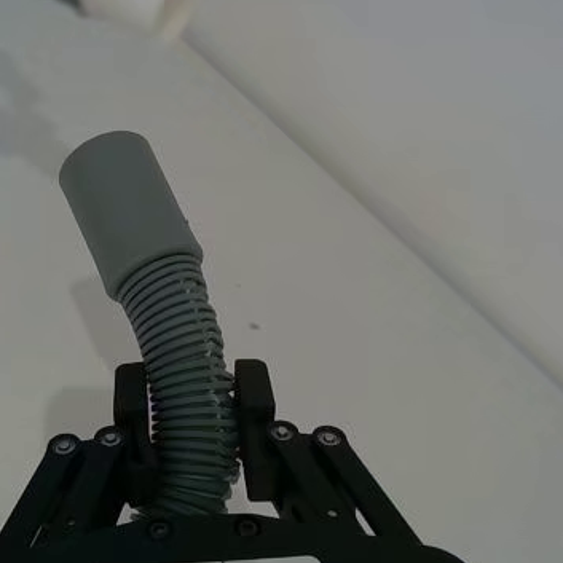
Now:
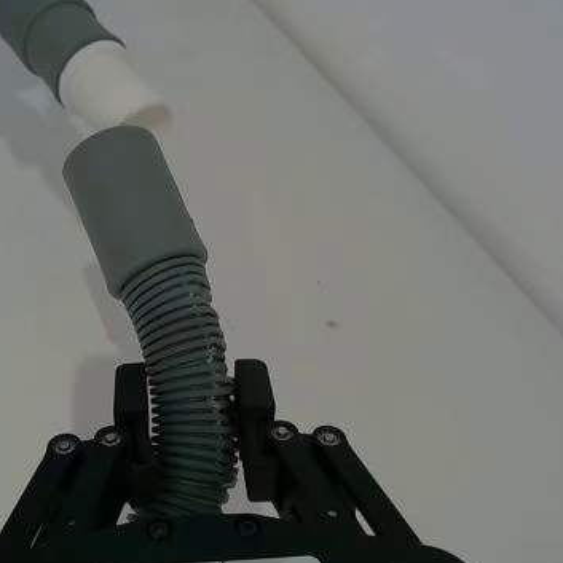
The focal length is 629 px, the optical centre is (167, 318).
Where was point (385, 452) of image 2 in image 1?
hidden
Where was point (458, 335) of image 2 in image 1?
[372, 326]
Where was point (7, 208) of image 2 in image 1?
out of view
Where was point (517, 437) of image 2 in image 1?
[436, 421]
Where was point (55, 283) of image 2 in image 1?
out of view
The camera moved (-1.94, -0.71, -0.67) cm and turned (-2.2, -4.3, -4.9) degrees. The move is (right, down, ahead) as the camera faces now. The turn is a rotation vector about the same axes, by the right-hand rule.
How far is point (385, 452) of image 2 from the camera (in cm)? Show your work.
In image 1: hidden, so can't triangulate
Depth: about 26.2 cm
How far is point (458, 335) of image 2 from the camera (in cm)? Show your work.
In image 1: (372, 326)
Lens distortion: small
With the camera's turn undone = (372, 326) rotated by (2.2, 4.3, 4.9) degrees = (425, 322)
Parallax in x = 425 - 458 = -33 px
Pixels from centre = 425 - 167 = 258 px
Depth = (focal length * move right - pixels from centre * move ahead) / parallax = (629 * (-1.94) - 258 * (-0.67)) / (-33) = (-1220.26 - (-172.86)) / (-33) = -1047.4 / (-33) = 31.7 cm
